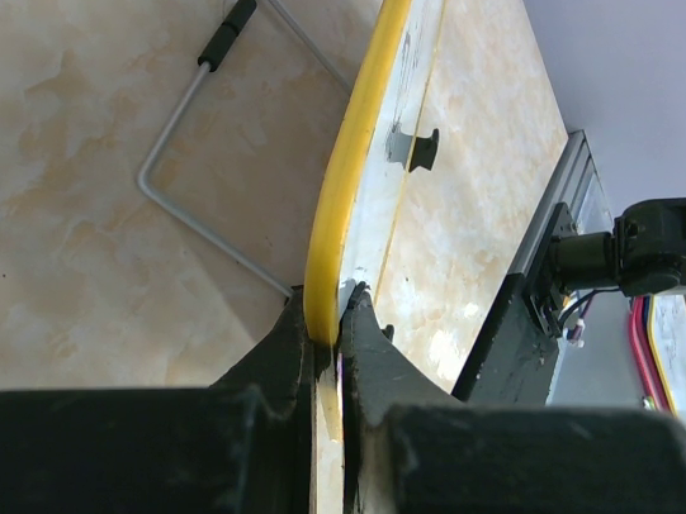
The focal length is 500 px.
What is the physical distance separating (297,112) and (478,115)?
265 mm

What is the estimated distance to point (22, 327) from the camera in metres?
0.172

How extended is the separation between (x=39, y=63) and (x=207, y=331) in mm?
131

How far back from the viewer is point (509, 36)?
0.602m

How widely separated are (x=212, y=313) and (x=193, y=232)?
0.129 feet

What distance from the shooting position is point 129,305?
0.203m

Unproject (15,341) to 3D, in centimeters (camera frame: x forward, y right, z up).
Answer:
(17.0, -11.6, -3.0)

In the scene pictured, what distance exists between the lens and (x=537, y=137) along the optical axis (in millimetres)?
626

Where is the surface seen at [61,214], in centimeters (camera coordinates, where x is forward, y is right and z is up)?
(18.7, -11.0, 1.6)

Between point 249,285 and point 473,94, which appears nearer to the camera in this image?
point 249,285

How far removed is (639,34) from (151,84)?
0.700m

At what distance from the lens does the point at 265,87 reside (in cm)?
27.8

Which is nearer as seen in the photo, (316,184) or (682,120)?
(316,184)

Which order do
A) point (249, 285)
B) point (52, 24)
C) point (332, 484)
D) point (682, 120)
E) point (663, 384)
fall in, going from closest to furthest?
point (52, 24)
point (249, 285)
point (332, 484)
point (682, 120)
point (663, 384)

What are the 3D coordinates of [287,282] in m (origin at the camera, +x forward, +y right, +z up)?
(0.272, -0.031, -0.014)

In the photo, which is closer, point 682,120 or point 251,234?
point 251,234

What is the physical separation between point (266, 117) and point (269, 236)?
6.8 cm

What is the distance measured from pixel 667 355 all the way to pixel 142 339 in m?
0.956

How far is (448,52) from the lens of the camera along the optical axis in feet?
1.519

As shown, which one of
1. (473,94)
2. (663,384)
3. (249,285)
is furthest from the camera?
(663,384)

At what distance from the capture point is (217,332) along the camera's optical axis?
23.4 cm

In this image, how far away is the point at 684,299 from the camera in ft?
3.655

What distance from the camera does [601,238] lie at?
21.13 inches
